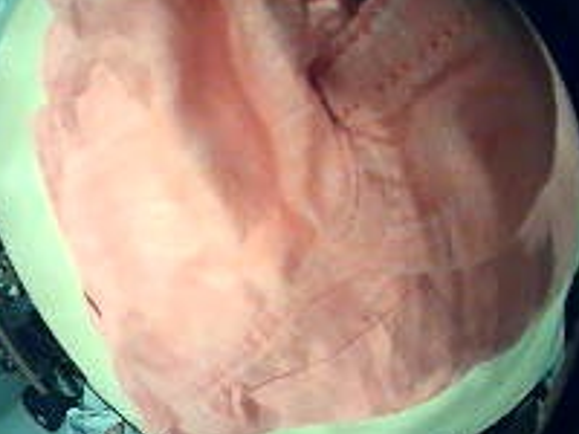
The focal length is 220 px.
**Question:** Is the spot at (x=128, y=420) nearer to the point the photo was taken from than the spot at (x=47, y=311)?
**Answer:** No

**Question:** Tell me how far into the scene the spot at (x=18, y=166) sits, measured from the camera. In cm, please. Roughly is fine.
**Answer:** 10

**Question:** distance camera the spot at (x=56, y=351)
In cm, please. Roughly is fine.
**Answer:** 82

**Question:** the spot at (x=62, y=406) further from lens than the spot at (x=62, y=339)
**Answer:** Yes

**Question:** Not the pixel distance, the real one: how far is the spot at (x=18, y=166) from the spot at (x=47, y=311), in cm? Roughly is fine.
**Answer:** 22

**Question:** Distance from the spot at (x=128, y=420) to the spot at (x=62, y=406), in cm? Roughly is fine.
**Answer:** 147

